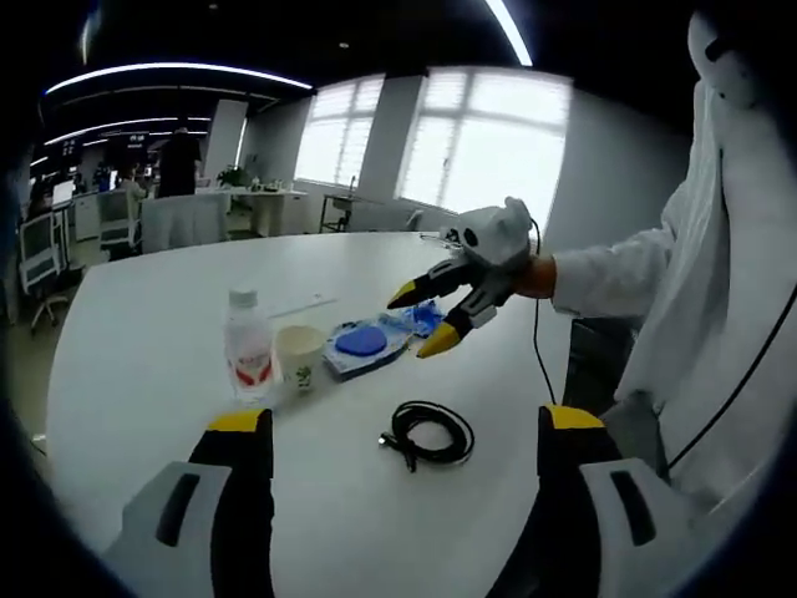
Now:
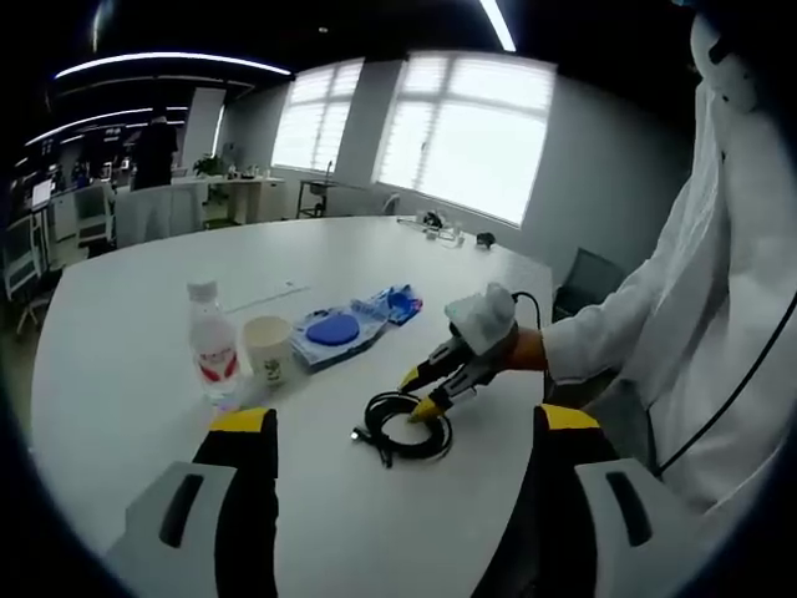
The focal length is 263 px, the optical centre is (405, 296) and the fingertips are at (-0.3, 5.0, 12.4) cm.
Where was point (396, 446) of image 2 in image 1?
[420, 451]
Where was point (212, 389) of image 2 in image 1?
[244, 392]
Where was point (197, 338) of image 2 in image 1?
[235, 343]
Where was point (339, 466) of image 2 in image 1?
[365, 470]
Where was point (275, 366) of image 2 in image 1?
[307, 374]
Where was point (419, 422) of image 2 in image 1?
[442, 430]
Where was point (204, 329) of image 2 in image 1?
[240, 335]
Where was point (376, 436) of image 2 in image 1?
[402, 442]
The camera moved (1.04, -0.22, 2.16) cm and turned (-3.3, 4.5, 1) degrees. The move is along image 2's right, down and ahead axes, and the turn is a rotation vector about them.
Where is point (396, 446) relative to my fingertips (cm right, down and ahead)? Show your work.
Match in image 1: (420, 451)
Lens distortion: too large to triangulate
Depth by eye ≈ 27.5 cm
Right of the camera ≈ -1.1 cm
Down from the camera ≈ 17.8 cm
From the fingertips = (right, down, depth) − fingertips = (-1.1, 17.8, 27.5) − (-0.3, 5.0, 12.4) = (-0.8, 12.8, 15.1) cm
Would the fingertips close on that exact spot? no
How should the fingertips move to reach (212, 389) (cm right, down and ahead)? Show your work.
Match in image 1: (244, 392)
Lens distortion: too large to triangulate
Depth by eye ≈ 22.9 cm
Right of the camera ≈ -22.4 cm
Down from the camera ≈ 10.7 cm
From the fingertips = (right, down, depth) − fingertips = (-22.4, 10.7, 22.9) − (-0.3, 5.0, 12.4) = (-22.1, 5.7, 10.5) cm
Would the fingertips close on that exact spot? no
